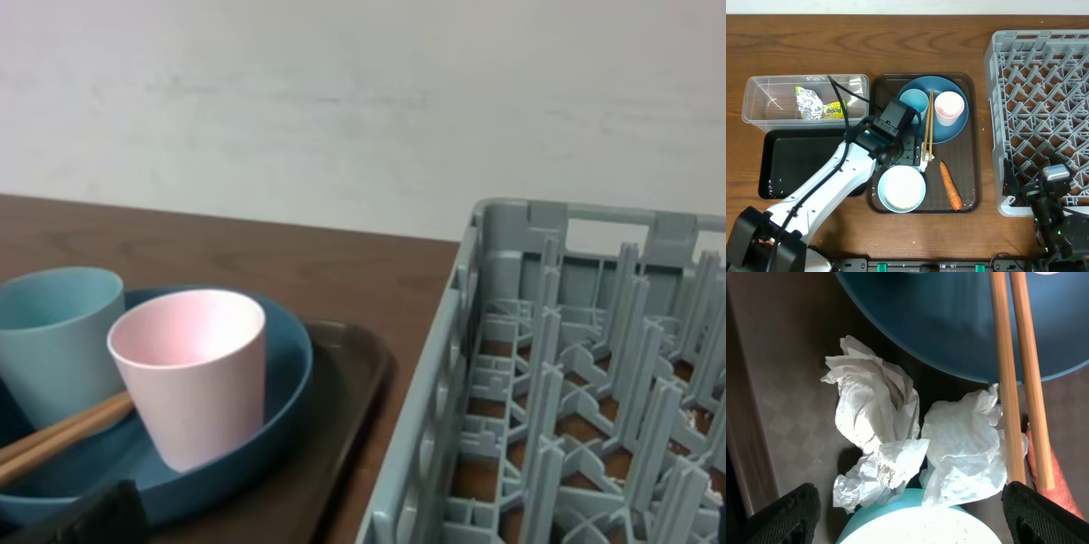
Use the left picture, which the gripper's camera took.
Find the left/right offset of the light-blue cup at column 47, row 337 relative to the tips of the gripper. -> 188 millimetres to the left
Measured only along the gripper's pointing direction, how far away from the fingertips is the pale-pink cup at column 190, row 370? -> Approximately 159 millimetres
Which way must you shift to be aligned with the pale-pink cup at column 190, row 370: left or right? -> Left
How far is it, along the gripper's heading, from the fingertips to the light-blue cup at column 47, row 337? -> Approximately 185 millimetres
